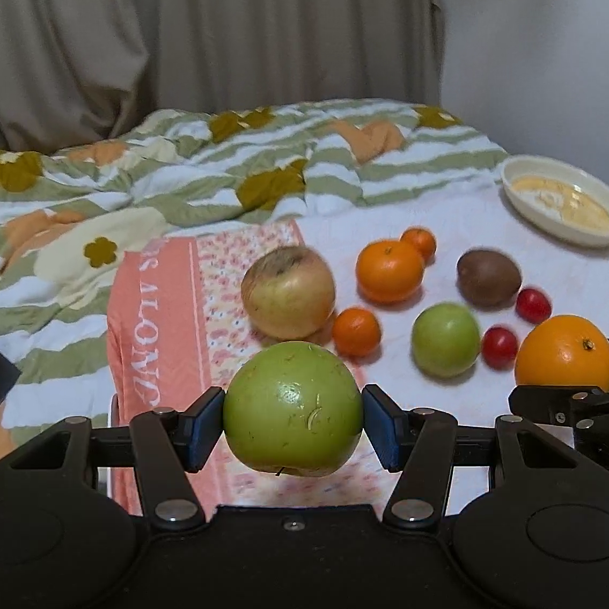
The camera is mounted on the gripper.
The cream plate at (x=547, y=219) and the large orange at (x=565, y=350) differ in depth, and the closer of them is the large orange.
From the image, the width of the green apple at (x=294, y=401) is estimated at 5 cm.
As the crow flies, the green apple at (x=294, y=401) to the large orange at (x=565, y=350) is 13 cm.
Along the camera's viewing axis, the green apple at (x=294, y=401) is 13 cm out.
